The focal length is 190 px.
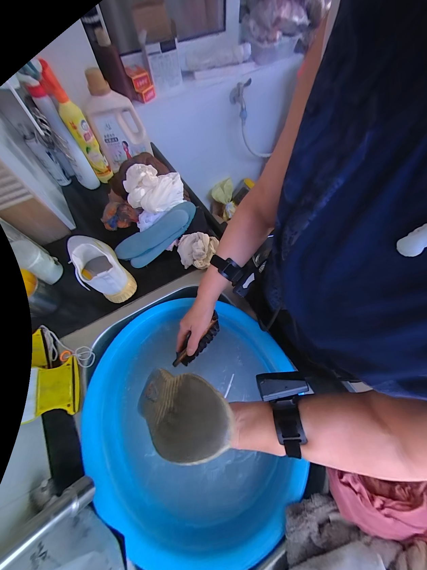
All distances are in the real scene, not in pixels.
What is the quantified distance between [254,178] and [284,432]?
4.855 feet

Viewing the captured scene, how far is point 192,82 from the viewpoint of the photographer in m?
0.728

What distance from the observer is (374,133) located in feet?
0.452

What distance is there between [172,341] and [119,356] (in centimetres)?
13.2

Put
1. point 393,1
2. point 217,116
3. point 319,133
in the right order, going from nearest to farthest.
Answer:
point 393,1 < point 319,133 < point 217,116

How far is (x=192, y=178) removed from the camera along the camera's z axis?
1.387m

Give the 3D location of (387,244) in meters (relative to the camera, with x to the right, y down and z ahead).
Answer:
(0.139, -0.032, 0.155)

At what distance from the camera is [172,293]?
0.519 meters

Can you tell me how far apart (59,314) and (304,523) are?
2.164 ft

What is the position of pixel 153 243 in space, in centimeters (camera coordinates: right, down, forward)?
(-16.6, -11.6, 53.9)

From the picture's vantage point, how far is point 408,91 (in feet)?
0.395

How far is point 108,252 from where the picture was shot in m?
0.499

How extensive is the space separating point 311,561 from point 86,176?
3.404 feet

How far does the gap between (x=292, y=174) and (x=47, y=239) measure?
68.7 cm

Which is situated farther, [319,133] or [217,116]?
[217,116]

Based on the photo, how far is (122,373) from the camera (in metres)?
0.476

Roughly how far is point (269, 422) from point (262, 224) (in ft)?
1.057

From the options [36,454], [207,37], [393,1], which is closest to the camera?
[393,1]

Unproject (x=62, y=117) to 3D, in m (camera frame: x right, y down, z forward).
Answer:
(-0.414, -0.459, 0.533)

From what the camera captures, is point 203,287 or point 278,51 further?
point 278,51

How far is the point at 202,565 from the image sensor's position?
31.3 cm

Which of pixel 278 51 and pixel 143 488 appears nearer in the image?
pixel 143 488

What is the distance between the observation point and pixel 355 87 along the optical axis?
14.3 centimetres
